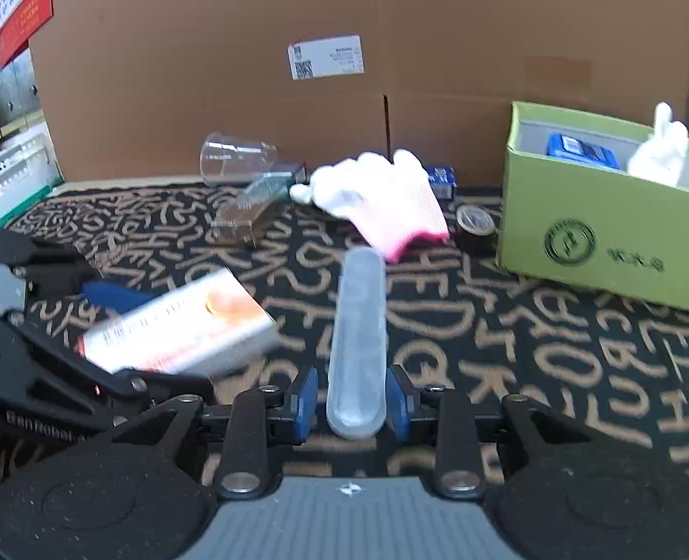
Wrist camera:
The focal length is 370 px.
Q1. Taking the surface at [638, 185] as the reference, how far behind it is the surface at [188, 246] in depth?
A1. 15.0 cm

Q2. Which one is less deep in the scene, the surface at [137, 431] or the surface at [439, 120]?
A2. the surface at [137, 431]

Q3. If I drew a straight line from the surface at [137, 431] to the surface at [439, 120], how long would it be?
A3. 36.9 cm

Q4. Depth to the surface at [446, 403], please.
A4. 8.8 cm

